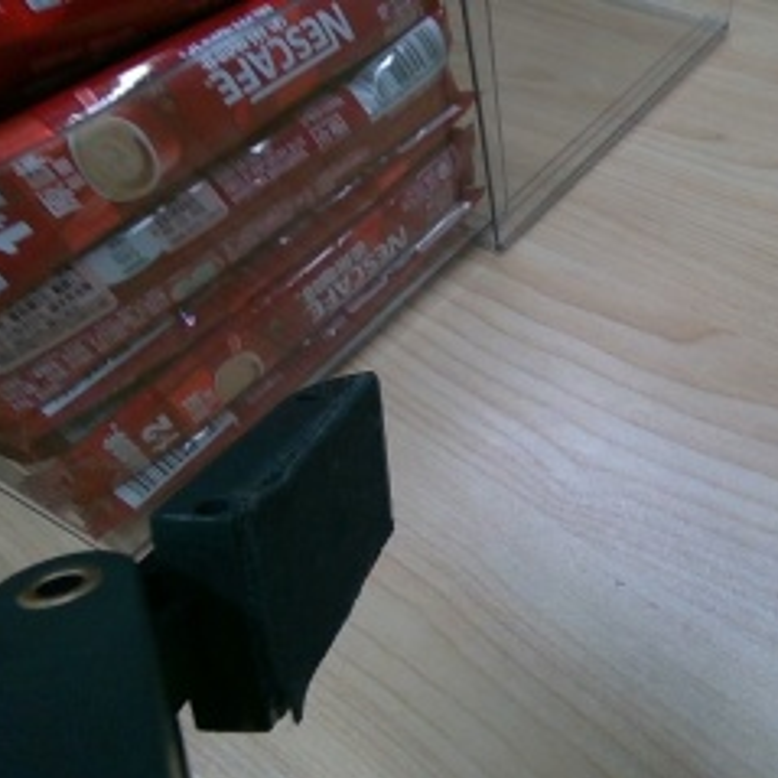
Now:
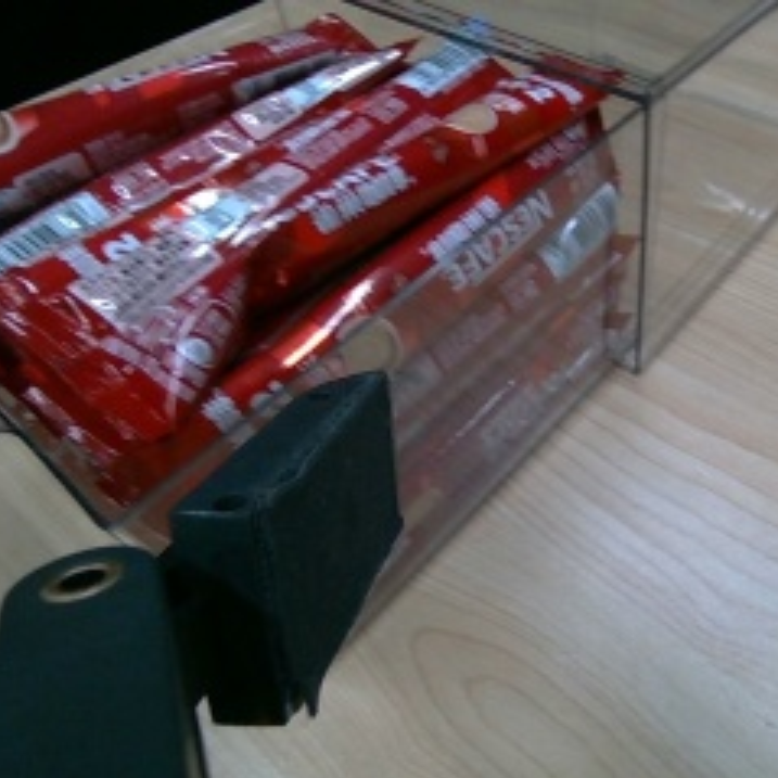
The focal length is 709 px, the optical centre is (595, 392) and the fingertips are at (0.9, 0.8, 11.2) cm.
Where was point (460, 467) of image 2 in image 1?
[283, 333]
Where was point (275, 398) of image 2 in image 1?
out of view
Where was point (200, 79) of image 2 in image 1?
out of view
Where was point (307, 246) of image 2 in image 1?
[12, 24]
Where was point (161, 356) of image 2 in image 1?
out of view
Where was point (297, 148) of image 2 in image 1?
out of view
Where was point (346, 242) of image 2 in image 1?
[72, 30]
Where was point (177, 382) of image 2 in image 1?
out of view
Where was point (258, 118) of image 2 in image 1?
out of view
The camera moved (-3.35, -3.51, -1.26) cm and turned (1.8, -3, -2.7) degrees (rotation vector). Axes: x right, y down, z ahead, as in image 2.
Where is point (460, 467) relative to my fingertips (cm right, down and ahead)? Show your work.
Same point in image 1: (283, 333)
Lens distortion: small
Corrected for the turn = (283, 333) rotated by (-1.8, 3, 2.7) degrees = (330, 343)
Parallax in x = 330 - 460 = -130 px
Pixels from centre = 330 - 595 = -265 px
Depth = (focal length * move right - pixels from centre * move ahead) / parallax = (709 * (-3.35) - (-265) * (-1.26)) / (-130) = (-2375.15 - 333.9) / (-130) = -2709.05 / (-130) = 20.8 cm
Right of the camera = (x - centre x) * depth / focal length = (460 - 595) * 20.8 / 709 = -4.0 cm
Down from the camera = (y - centre y) * depth / focal length = (467 - 392) * 20.8 / 709 = 2.2 cm
Offset = (right, down, depth) - fingertips = (-4.0, 2.2, 20.8) - (0.9, 0.8, 11.2) = (-4.9, 1.4, 9.6) cm
Is that point where the fingertips would close? no
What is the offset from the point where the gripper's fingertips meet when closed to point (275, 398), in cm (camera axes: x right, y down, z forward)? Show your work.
Same point in image 1: out of view, so can't triangulate
Estimated depth ~ 13.7 cm
Right of the camera = (x - centre x) * depth / focal length = (275 - 595) * 13.7 / 709 = -6.2 cm
Down from the camera = (y - centre y) * depth / focal length = (398 - 392) * 13.7 / 709 = 0.1 cm
Offset = (right, down, depth) - fingertips = (-6.2, 0.1, 13.7) - (0.9, 0.8, 11.2) = (-7.1, -0.7, 2.5) cm
Is that point where the fingertips would close? no
